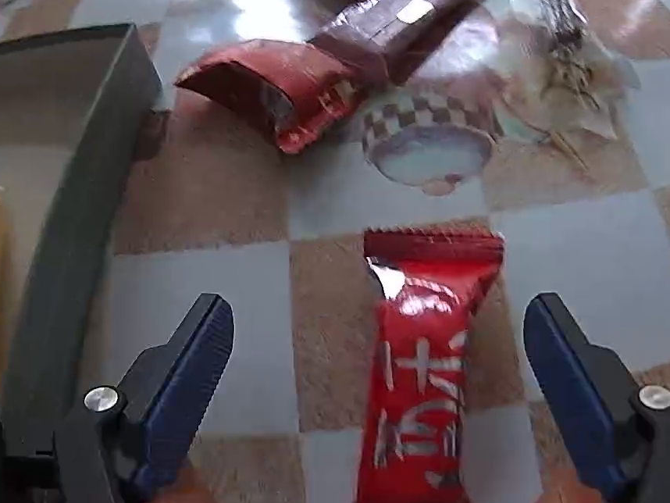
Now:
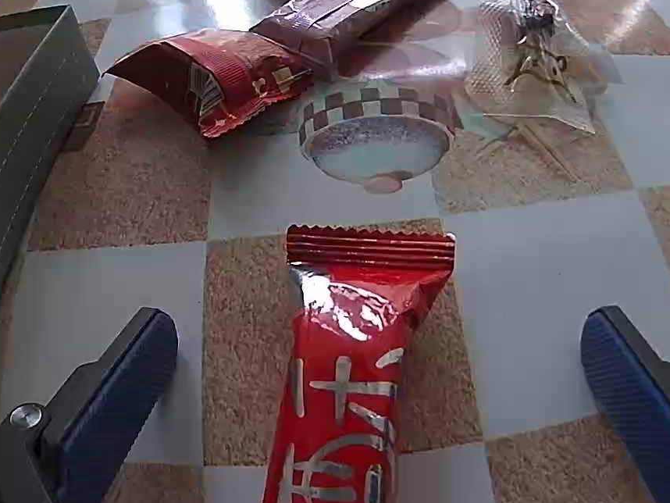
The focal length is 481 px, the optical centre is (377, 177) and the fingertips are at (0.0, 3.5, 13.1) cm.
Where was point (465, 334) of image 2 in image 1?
[510, 316]
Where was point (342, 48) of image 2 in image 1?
[394, 60]
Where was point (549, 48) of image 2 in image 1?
[577, 60]
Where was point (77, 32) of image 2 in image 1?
[140, 47]
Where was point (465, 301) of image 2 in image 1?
[511, 287]
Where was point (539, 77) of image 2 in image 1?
[569, 89]
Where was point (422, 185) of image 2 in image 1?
[471, 187]
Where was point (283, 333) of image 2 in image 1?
[364, 320]
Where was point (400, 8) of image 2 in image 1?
[442, 17]
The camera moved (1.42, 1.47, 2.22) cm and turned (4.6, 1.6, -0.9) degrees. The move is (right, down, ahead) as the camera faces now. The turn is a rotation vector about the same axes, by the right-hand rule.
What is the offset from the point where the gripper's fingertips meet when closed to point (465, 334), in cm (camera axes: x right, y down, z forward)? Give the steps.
Match in image 1: (510, 316)
Lens distortion: too large to triangulate
Depth ≈ 11.2 cm
Right of the camera ≈ 2.1 cm
Down from the camera ≈ 3.9 cm
Offset = (right, down, depth) − fingertips = (2.1, 3.9, 11.2) − (0.0, 3.5, 13.1) = (2.1, 0.4, -1.9) cm
Between the fingers? maybe
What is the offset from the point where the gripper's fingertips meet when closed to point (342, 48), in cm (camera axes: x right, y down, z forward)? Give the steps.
Match in image 1: (394, 60)
Lens distortion: small
With the camera's turn undone = (394, 60) rotated by (-4.6, -1.6, 0.9) degrees = (382, 100)
Parallax in y = 100 − 48 = 52 px
Pixels from centre = 100 − 177 = -77 px
Depth = (focal length × move down − pixels from centre × move ahead) / parallax = (481 × 1.47 − (-77) × 2.22) / 52 = (707.07 − (-170.94)) / 52 = 878.01 / 52 = 16.9 cm
Right of the camera = (x − centre x) × depth / focal length = (342 − 377) × 16.9 / 481 = -1.2 cm
Down from the camera = (y − centre y) × depth / focal length = (48 − 177) × 16.9 / 481 = -4.5 cm
Offset = (right, down, depth) − fingertips = (-1.2, -4.5, 16.9) − (0.0, 3.5, 13.1) = (-1.2, -8.0, 3.8) cm
Between the fingers? no
